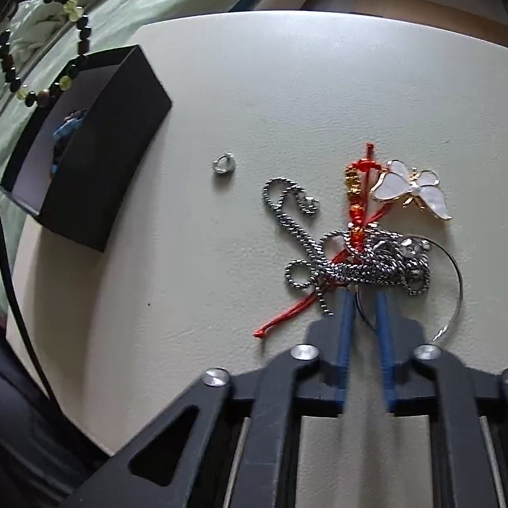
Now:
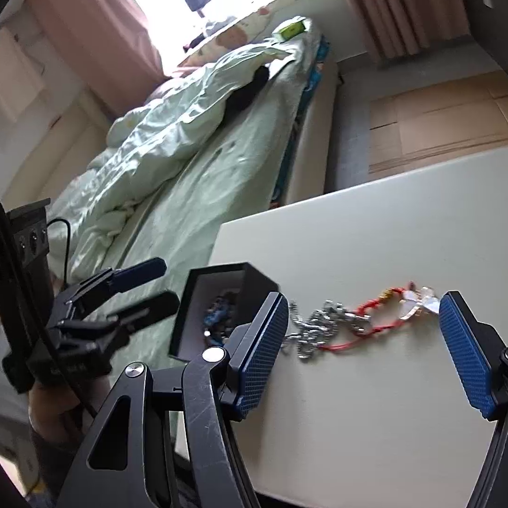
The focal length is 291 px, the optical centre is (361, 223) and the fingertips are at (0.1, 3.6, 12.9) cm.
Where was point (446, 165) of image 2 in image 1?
[469, 39]
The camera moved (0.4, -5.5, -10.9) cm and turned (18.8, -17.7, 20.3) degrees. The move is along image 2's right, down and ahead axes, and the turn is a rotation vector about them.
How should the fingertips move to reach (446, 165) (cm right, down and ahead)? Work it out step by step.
Same point in image 1: (469, 39)
Lens distortion: too large to triangulate
Estimated depth ≈ 31.9 cm
Right of the camera ≈ 9.7 cm
Down from the camera ≈ -6.7 cm
From the fingertips = (right, down, depth) − fingertips = (9.7, -6.7, 31.9) − (0.1, 3.6, 12.9) = (9.6, -10.3, 19.0) cm
Would closing now pinch that exact spot? no
